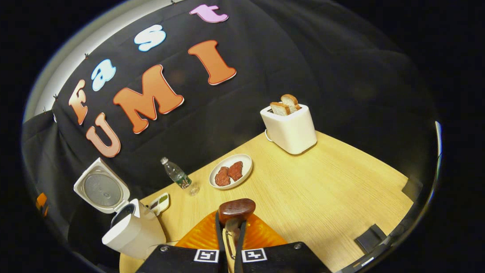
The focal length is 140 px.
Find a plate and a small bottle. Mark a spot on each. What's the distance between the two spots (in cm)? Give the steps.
Plate: at (242, 157), depth ≈ 60.1 cm
Small bottle: at (175, 172), depth ≈ 52.9 cm
Difference across the image ≈ 28.0 cm
Depth difference = 60.1 - 52.9 = 7.2 cm
Straight-line distance = sqrt(difference across the image^2 + depth difference^2) = sqrt(28.0^2 + 7.2^2) = 28.9 cm
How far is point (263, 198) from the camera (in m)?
0.371
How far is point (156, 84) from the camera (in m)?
0.592
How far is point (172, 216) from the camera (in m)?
0.496
